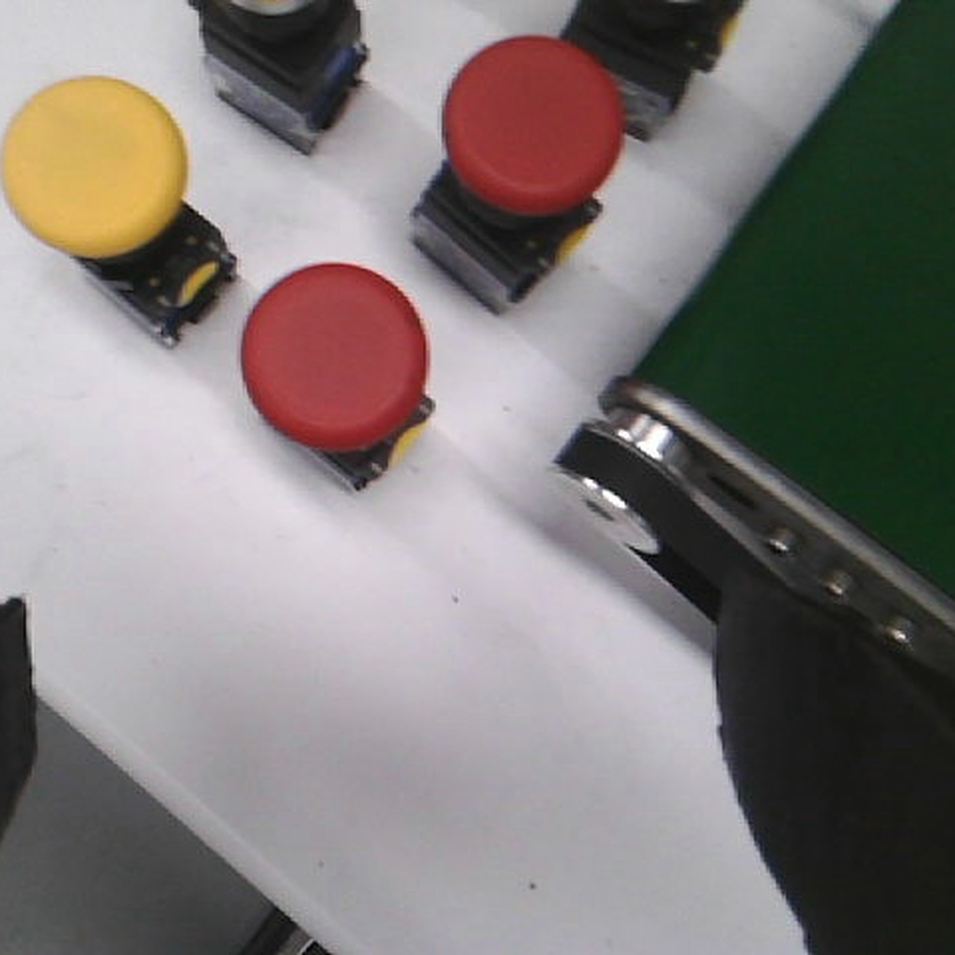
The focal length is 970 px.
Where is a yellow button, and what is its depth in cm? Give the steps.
Location: (90, 150)
Edges: (2, 168), (186, 168)
Apparent span = 186 − 2 = 184 px
Actual span ≈ 3.6 cm
Depth = focal length × actual span ÷ apparent span = 970 × 3.6 ÷ 184 = 19.0 cm
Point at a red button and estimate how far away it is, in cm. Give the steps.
Location: (335, 357)
Edges: (334, 263), (334, 450)
Apparent span = 450 − 263 = 187 px
Actual span ≈ 3.8 cm
Depth = focal length × actual span ÷ apparent span = 970 × 3.8 ÷ 187 = 19.7 cm
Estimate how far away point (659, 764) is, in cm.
25.3
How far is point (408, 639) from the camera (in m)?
0.257
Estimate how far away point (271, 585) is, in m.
0.258
